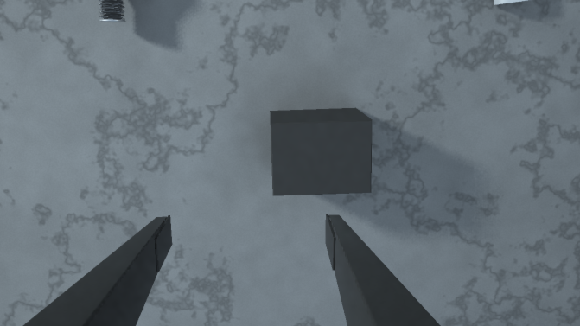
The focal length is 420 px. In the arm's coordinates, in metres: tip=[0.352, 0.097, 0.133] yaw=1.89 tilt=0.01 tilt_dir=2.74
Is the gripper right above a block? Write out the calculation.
Block: pixel (321, 151)
Spot straight below the gripper: (255, 160)
Error right in the picture ≈ 0.036 m
Error up in the picture ≈ 0.016 m
Picture right, in the arm's axes = (cos(yaw), sin(yaw)) = (cos(1.89), sin(1.89)) = (-0.314, 0.949)
Picture up, in the arm's axes = (-sin(yaw), cos(yaw)) = (-0.949, -0.314)
Move = error right × picture right + error up × picture up = 0.036 × (-0.314, 0.949) + 0.016 × (-0.949, -0.314) = (-0.026, 0.029) m
Target = tip + move = (0.352, 0.097) + (-0.026, 0.029) = (0.326, 0.126) m
Distance to move = √((-0.026)² + 0.029²) = 0.039 m
Lined up (within 0.02 m)? 0.039 ≥ 0.02, so no
